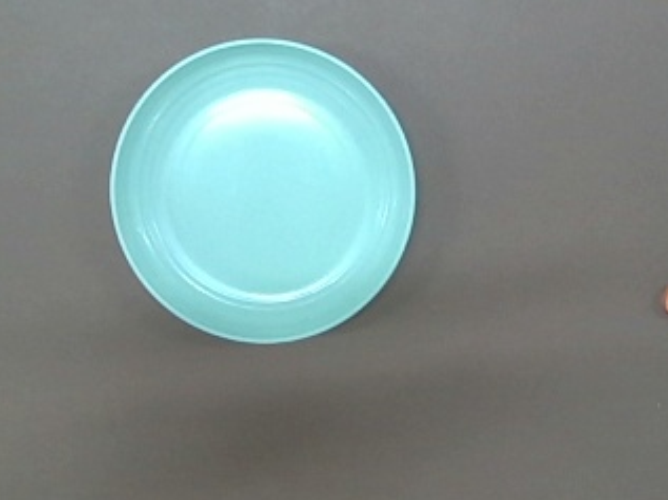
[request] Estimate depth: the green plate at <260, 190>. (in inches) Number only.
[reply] 21.6
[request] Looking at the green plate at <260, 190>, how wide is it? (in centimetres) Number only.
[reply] 19.6
